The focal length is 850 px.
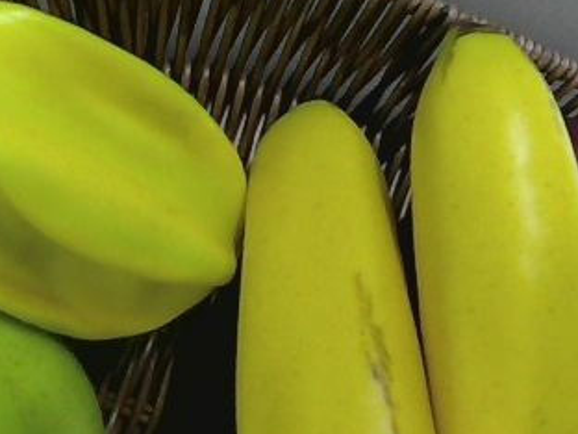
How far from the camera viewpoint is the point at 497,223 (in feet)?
0.549

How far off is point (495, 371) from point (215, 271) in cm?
6.5

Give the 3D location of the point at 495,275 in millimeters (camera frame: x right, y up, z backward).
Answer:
(39, -11, -165)

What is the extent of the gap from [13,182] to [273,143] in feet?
0.198

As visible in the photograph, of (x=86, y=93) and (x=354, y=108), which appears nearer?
(x=86, y=93)

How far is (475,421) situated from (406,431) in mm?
13

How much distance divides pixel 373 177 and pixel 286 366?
0.051 meters

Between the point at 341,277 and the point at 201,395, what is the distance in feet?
0.325

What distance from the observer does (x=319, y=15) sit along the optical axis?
0.232 metres

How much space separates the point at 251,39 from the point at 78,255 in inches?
3.45

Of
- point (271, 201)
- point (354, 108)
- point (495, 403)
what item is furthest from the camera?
point (354, 108)

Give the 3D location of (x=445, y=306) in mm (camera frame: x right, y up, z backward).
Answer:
(30, -17, -169)

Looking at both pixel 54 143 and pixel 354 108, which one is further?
pixel 354 108

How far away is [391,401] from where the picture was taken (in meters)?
0.160

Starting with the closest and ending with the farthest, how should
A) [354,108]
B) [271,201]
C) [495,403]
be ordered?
[495,403] → [271,201] → [354,108]

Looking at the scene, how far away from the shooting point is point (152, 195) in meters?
0.188

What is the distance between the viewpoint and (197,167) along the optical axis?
0.199 meters

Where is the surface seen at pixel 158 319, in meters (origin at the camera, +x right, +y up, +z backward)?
(-0.030, -0.023, -0.198)

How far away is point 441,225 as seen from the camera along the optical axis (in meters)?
0.174

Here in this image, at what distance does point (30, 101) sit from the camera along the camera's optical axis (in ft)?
0.585

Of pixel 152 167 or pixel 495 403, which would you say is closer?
pixel 495 403

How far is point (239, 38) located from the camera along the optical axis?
0.784ft

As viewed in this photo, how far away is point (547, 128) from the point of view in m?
0.178
